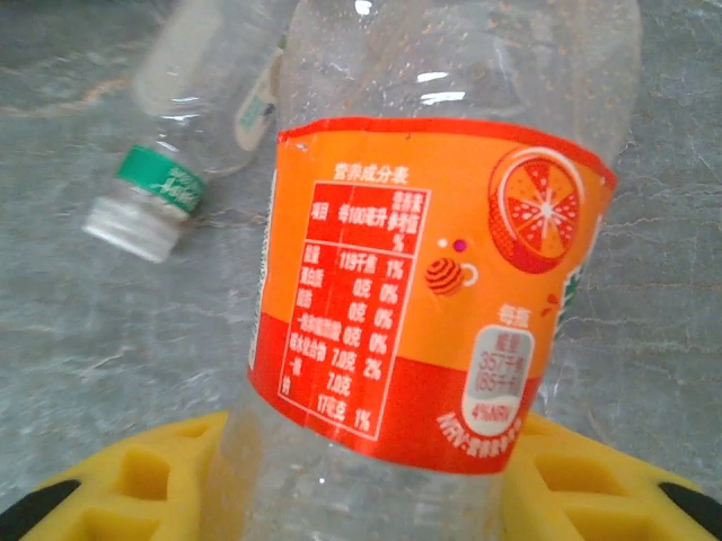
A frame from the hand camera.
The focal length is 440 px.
Question: Which is the closer of the two, the white cap at pixel 134,228 or the orange label at pixel 429,283?
Answer: The orange label

Question: Between the point at 425,200 and the point at 103,264, what's the distance?
Answer: 24.8 centimetres

Question: Who is nearer to the camera, the point at 436,440 or the point at 121,264?
Answer: The point at 436,440

Question: Estimate depth: the point at 115,366.
Answer: 23.0 centimetres

